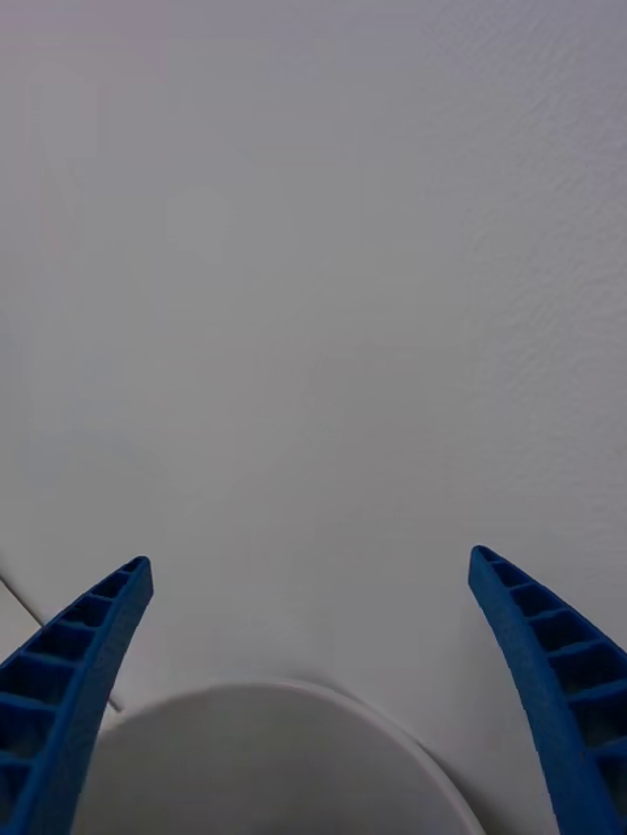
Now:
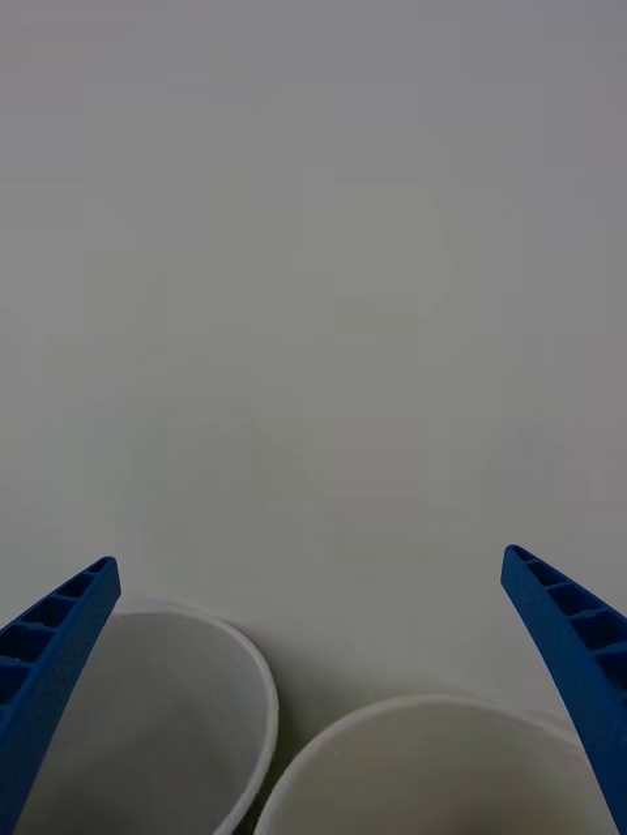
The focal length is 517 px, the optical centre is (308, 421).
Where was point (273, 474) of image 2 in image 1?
[577, 561]
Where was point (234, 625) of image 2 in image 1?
[420, 737]
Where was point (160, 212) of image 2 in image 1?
[453, 22]
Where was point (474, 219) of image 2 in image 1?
out of view
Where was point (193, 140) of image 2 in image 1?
out of view
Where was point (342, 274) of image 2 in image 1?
out of view
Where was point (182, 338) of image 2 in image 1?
[445, 284]
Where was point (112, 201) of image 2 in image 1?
[355, 10]
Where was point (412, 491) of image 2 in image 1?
out of view
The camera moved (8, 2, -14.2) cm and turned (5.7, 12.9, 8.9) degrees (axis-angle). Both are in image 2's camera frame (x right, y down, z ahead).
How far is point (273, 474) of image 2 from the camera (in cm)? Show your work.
Same point in image 1: (577, 561)
Lens distortion: small
Without the rotation = (577, 561) rotated by (-5.7, -12.9, -8.9) degrees = (468, 570)
Shift in x = 468 − 273 = 195 px
Pixels from centre = 468 − 308 = 160 px
Depth = (focal length × move right − pixels from centre × move ahead) / shift = (517 × 8 − 160 × (-14.2)) / 195 = (4136 − (-2272)) / 195 = 6408 / 195 = 32.9 cm
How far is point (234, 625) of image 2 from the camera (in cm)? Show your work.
Same point in image 1: (420, 737)
Lens distortion: small
Without the rotation = (420, 737) rotated by (-5.7, -12.9, -8.9) degrees = (358, 786)
Shift in y = 786 − 625 = 161 px
Pixels from centre = 786 − 421 = 365 px
Depth = (focal length × move down − pixels from centre × move ahead) / shift = (517 × 2 − 365 × (-14.2)) / 161 = (1034 − (-5183)) / 161 = 6217 / 161 = 38.6 cm
